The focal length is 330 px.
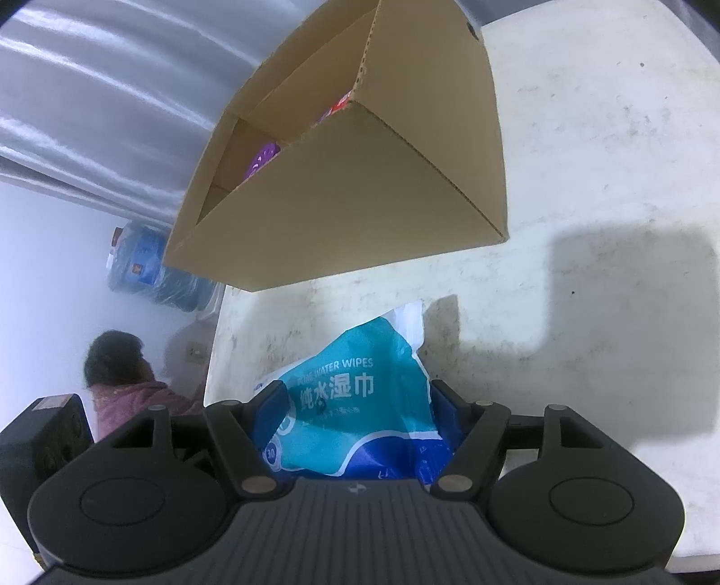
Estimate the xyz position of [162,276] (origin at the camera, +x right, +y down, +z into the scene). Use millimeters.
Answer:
(-732, -116, 1045)

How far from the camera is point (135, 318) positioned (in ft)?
3.530

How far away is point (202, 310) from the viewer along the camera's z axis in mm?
1229

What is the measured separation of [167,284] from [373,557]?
4.168ft

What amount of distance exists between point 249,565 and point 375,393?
0.275ft

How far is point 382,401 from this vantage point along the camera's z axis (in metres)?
0.117

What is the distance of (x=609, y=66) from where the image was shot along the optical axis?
0.117 m

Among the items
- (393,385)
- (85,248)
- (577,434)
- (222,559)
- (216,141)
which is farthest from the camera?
(85,248)

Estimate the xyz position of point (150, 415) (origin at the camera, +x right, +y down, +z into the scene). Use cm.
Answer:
(-5.9, 2.9, 7.5)

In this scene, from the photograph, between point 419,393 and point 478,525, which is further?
point 419,393

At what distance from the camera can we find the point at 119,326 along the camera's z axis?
1034mm

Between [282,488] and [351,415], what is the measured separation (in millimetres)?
60

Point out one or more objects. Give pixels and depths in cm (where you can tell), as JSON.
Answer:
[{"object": "person", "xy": [122, 374]}, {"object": "pack", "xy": [360, 405], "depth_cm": 11.6}]

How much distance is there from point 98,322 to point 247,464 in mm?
1343

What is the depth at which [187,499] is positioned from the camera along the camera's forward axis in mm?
47

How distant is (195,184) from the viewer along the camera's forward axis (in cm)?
32.2

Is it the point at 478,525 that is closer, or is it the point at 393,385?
the point at 478,525

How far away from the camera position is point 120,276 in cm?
95.8
